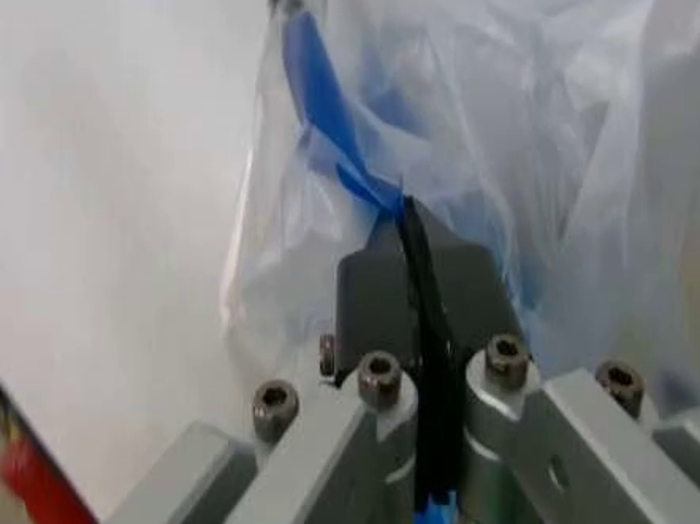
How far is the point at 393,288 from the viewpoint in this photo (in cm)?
11.1

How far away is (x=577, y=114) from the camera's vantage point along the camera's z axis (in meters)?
0.250

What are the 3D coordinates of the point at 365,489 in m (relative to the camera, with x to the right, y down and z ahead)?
(0.002, 0.026, 0.081)

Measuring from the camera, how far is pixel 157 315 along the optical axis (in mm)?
564

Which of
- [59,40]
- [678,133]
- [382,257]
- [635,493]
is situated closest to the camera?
[635,493]

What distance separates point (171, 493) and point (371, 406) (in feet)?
0.108

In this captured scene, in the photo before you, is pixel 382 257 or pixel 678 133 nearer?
pixel 382 257

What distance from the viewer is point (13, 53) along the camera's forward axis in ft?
1.603

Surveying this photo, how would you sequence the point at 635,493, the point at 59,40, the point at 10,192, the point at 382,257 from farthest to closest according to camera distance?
the point at 10,192, the point at 59,40, the point at 382,257, the point at 635,493

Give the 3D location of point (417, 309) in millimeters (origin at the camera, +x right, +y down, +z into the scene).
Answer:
(14, 7, 109)

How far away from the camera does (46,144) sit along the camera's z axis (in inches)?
20.62

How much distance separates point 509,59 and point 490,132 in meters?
0.029

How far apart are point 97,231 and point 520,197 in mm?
458

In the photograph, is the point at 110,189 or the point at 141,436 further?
the point at 141,436

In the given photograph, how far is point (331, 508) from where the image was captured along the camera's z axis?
0.232 feet

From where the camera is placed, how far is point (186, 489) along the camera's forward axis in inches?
2.79

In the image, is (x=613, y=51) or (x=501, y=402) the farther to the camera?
(x=613, y=51)

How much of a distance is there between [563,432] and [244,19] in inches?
13.68

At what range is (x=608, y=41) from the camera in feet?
0.796

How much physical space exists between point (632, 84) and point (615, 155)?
26mm

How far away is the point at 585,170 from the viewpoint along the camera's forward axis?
9.95 inches

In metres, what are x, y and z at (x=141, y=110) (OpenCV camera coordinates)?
(-0.183, -0.100, 0.447)

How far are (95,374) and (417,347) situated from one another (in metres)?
0.687
